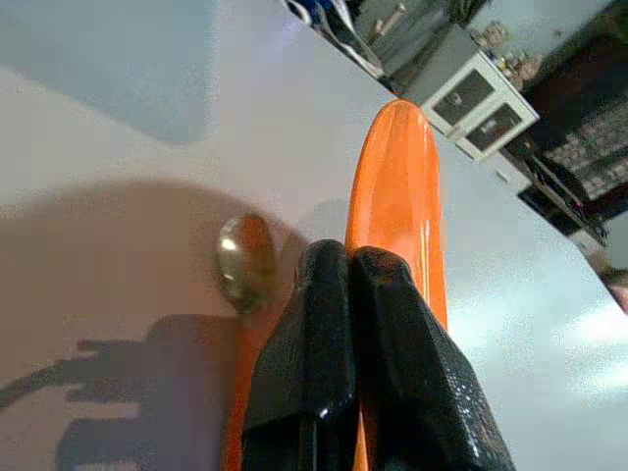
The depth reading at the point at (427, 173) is 21 centimeters.
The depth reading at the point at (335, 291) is 7 centimeters.
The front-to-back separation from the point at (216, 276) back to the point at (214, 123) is 10 centimeters.
